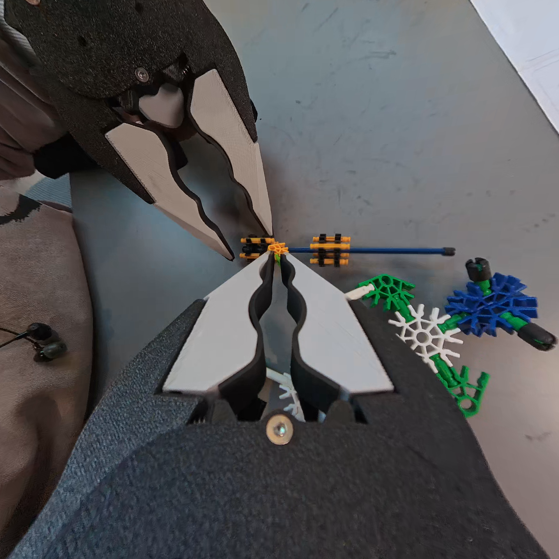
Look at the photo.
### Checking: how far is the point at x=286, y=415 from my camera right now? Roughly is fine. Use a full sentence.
The camera sees the point at x=286, y=415 at a depth of 0.06 m.

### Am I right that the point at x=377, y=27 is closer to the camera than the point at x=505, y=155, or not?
no

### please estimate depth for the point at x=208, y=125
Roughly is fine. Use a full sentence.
In camera coordinates, the point at x=208, y=125 has a depth of 0.14 m.

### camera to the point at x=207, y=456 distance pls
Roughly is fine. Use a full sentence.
From the viewpoint of this photo, the point at x=207, y=456 is 0.05 m away.

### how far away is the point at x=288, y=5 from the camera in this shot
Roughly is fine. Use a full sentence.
In camera coordinates, the point at x=288, y=5 has a depth of 0.22 m.

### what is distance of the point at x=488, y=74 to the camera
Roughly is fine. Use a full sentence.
From where the picture was taken, the point at x=488, y=74 is about 0.16 m away.

